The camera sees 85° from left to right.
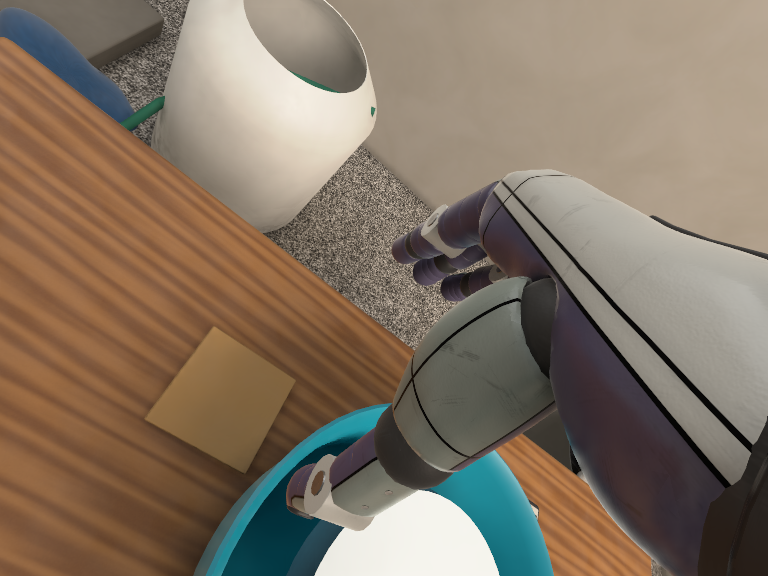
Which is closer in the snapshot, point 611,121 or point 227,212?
point 227,212

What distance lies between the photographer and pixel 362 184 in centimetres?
192.4

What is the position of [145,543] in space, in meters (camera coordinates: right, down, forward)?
(-0.238, 0.255, 0.417)

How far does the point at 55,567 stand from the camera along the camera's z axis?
37.5cm

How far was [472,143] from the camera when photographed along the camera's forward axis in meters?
1.81

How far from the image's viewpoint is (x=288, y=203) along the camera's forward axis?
1.36m

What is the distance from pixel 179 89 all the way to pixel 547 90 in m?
1.25

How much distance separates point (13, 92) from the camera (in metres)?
0.49

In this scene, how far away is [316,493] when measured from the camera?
4.67 inches

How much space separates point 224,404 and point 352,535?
0.21 metres

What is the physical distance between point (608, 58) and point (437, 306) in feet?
3.71

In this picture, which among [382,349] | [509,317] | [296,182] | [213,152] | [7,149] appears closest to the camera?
[509,317]

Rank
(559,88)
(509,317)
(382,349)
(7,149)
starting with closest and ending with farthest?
(509,317), (7,149), (382,349), (559,88)

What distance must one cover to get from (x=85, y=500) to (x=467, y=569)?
0.40 meters

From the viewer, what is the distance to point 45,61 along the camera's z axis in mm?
1118

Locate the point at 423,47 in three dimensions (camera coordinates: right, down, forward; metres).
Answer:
(0.151, -0.918, 1.596)

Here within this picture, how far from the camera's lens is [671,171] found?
1618 mm

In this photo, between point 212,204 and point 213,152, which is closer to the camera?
point 212,204

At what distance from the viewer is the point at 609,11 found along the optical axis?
4.355 feet

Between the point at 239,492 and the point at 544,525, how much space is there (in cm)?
56.3

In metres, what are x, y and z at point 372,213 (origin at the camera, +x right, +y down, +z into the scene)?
(-0.052, -0.338, 1.896)

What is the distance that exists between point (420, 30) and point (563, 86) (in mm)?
567

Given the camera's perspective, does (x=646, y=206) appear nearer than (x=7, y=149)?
No
